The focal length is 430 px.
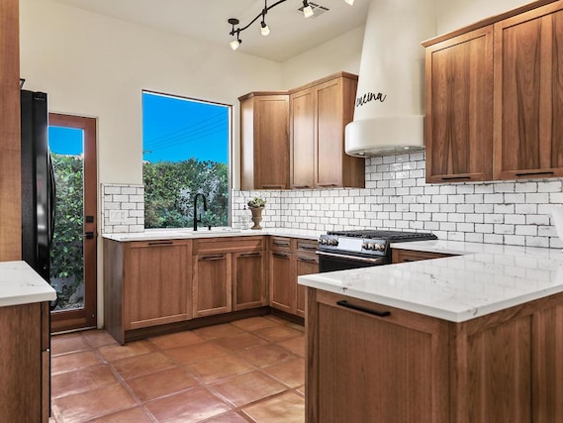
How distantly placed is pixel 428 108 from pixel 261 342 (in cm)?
239

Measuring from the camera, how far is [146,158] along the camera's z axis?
460cm

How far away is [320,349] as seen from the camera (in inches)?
64.4

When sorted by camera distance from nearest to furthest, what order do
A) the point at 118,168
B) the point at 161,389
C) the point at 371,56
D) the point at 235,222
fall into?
the point at 161,389
the point at 371,56
the point at 118,168
the point at 235,222

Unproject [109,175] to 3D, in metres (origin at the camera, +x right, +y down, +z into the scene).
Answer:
(-1.68, -0.35, 4.24)

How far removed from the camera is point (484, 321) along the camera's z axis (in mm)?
1278

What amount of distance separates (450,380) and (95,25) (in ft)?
14.4

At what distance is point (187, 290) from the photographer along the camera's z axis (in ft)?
13.4

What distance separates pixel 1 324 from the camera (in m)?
1.35

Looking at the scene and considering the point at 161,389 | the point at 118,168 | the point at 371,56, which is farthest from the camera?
the point at 118,168

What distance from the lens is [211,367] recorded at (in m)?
3.20

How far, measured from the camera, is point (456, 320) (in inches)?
45.7

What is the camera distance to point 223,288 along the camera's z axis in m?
4.32

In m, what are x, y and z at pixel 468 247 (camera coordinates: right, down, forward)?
(1.32, 0.25, 3.00)

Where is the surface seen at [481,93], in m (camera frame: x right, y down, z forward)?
(1.39, -0.82, 2.96)

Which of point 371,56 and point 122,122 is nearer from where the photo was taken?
point 371,56

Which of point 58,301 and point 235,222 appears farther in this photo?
point 235,222

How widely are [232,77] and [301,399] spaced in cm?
373

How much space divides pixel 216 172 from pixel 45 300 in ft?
12.4

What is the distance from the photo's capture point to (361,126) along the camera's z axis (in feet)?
11.9

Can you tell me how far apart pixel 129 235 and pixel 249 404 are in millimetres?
2107

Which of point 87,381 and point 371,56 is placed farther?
point 371,56

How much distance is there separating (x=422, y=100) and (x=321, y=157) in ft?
4.07
